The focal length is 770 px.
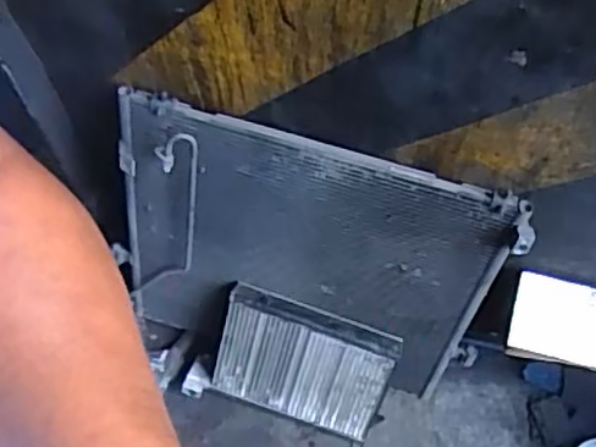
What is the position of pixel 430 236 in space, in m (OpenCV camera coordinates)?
(0.179, 0.017, 1.038)

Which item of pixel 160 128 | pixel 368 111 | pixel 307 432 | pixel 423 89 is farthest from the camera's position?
pixel 307 432

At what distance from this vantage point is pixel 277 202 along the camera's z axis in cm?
107.2

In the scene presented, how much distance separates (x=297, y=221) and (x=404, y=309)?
0.223m

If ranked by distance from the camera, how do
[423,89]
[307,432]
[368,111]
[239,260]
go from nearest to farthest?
[423,89]
[368,111]
[239,260]
[307,432]

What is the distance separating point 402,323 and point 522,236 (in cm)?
28.1

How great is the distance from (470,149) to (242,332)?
20.22 inches

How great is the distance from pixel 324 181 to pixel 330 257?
0.527 ft

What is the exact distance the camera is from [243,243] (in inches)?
45.45

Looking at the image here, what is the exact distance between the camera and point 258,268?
1.187m

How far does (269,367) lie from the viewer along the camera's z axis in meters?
1.270

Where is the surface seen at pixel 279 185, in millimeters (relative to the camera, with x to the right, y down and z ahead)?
(-25, -52, 1040)

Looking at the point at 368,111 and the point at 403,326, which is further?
the point at 403,326

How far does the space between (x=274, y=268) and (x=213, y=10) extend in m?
0.469

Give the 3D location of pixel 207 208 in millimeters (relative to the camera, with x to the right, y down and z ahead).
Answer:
(-130, -22, 1111)

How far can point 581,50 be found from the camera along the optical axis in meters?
0.694

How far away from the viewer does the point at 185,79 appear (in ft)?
3.172

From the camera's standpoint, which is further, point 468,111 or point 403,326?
point 403,326

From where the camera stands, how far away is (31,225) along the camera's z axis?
33.4 centimetres

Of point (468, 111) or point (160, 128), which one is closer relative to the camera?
point (468, 111)

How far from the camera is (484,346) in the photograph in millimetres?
1396

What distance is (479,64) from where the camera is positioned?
76.0 centimetres

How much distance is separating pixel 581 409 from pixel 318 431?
464 mm
